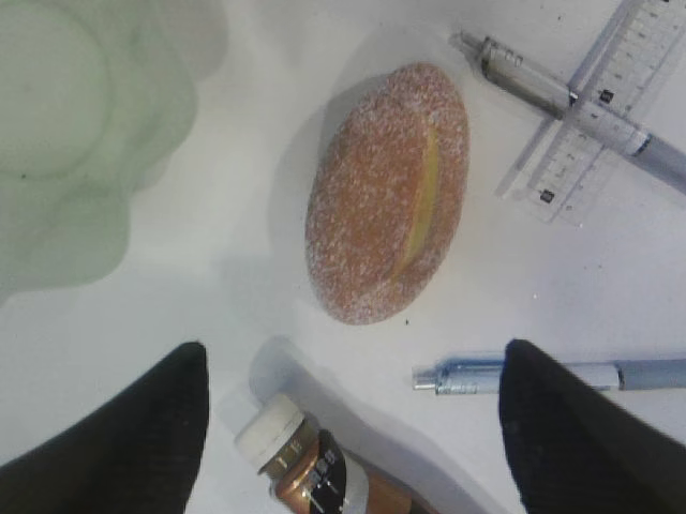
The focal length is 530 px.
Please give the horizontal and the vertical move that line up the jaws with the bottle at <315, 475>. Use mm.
left by 15, down by 108
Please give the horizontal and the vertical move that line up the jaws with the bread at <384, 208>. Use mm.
right by 13, up by 12
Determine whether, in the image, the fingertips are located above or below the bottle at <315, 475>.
above
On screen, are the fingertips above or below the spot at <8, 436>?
above
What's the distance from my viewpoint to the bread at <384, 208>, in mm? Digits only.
200
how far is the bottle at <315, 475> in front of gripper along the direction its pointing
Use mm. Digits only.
79
